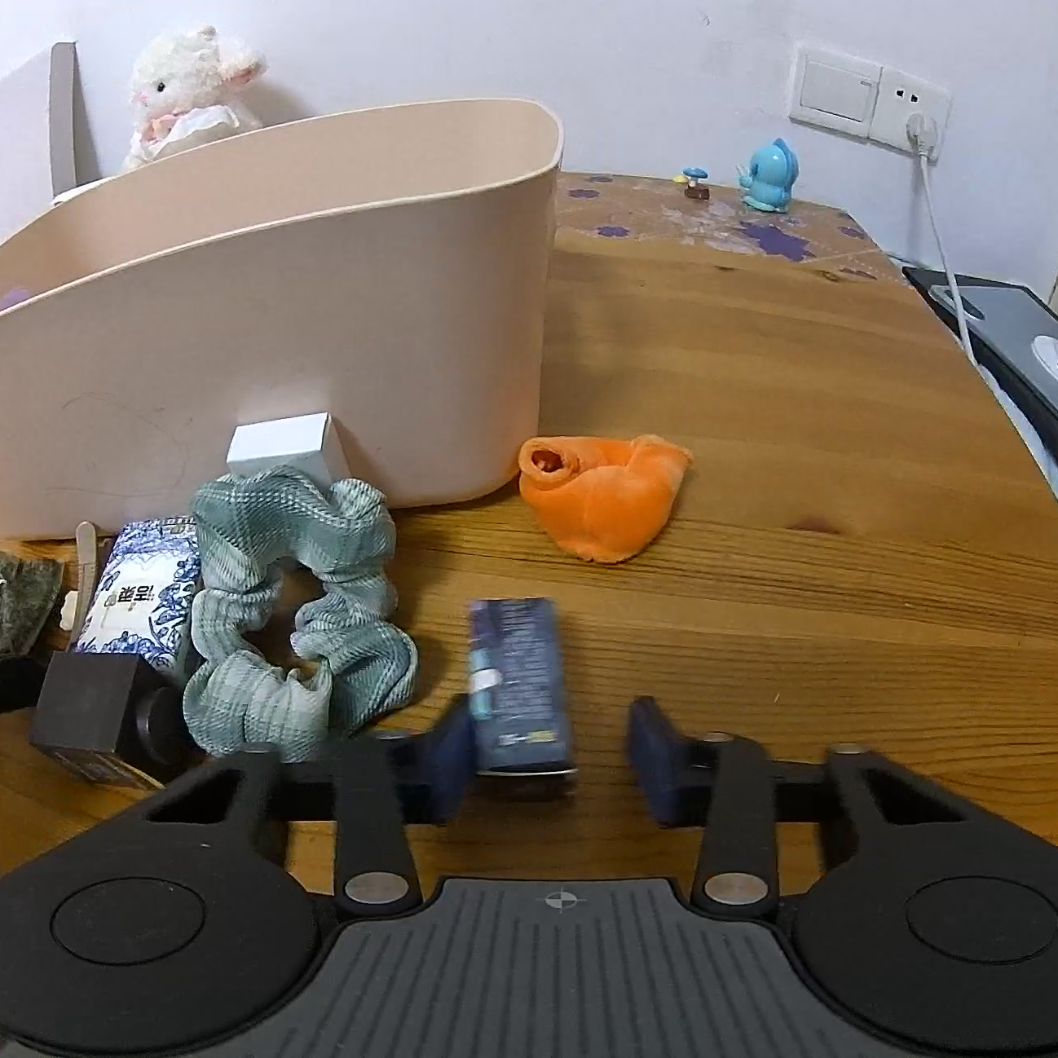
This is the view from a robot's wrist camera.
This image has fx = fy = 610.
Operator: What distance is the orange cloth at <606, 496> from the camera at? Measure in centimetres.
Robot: 20.3 cm from the camera.
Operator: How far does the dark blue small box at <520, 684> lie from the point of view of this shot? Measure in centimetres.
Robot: Depth: 14.6 cm.
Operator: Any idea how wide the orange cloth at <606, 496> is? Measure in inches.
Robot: My estimate is 2.1 in.
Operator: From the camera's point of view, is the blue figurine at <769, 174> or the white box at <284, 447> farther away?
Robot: the blue figurine
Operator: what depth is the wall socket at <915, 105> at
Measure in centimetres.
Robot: About 40.1 cm from the camera.
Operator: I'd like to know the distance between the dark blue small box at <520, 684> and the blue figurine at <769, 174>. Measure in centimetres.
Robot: I'd say 52.5 cm.
